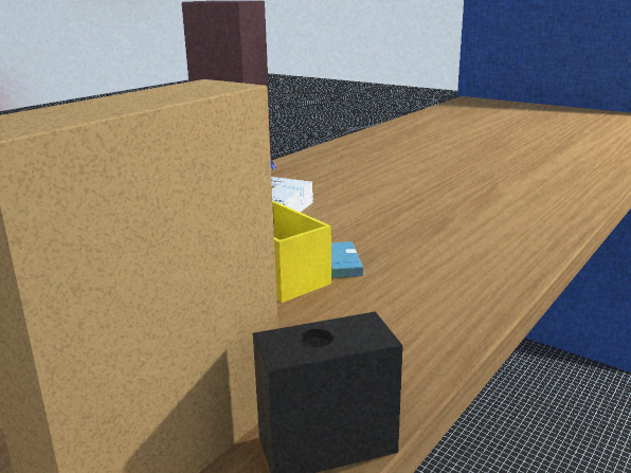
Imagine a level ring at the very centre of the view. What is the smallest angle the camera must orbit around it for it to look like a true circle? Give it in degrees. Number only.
67
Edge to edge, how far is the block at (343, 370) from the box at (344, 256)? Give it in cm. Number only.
19.6
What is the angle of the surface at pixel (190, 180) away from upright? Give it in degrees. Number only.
0
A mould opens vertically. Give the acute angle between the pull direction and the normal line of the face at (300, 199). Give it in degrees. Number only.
90
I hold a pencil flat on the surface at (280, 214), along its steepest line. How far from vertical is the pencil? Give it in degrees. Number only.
0
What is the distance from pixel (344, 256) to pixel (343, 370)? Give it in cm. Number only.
27.5
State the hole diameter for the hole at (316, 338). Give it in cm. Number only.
1.9
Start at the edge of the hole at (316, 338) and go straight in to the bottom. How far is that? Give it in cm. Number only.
0.5
